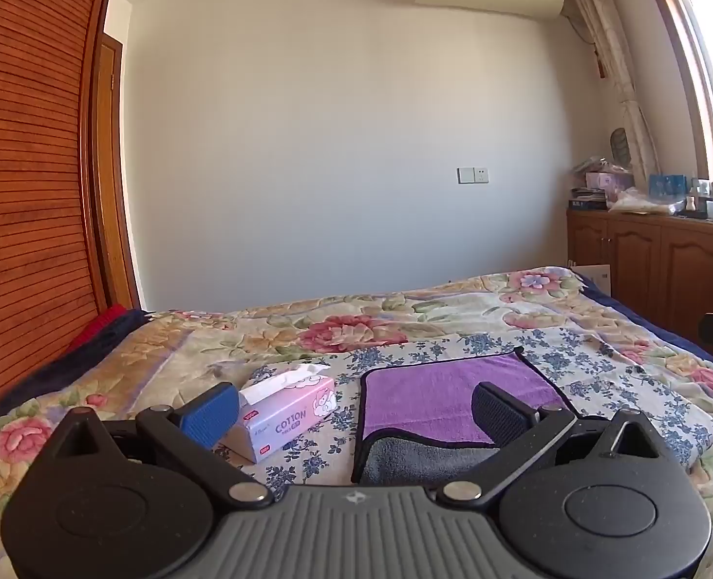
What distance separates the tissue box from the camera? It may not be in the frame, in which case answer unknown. 0.41m.
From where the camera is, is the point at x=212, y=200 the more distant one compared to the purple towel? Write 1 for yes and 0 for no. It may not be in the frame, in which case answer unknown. 1
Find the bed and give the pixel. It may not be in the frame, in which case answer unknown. x=452, y=305
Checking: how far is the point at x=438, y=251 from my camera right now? 1.82m.
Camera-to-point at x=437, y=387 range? 0.52m.
